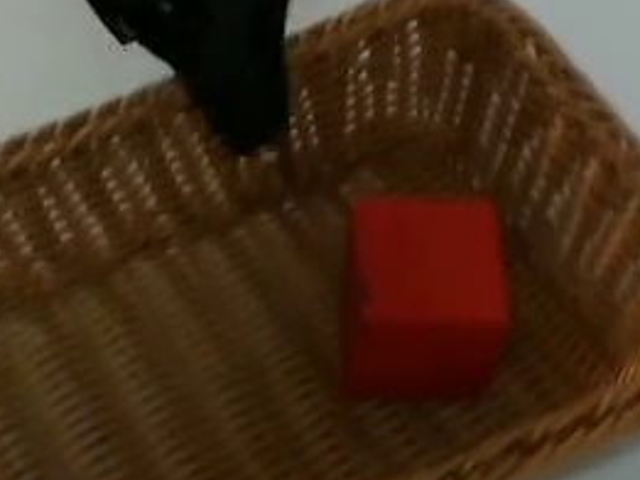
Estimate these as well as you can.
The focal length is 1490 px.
[INFO] the cube seen at [430, 290] camera distance: 49.1 centimetres
[INFO] pixel [447, 108] camera distance: 59.8 centimetres
[INFO] pixel [150, 407] camera distance: 52.0 centimetres
[INFO] pixel [415, 265] camera distance: 49.7 centimetres
[INFO] pixel [540, 72] camera distance: 56.2 centimetres
[INFO] pixel [23, 302] camera distance: 54.2 centimetres
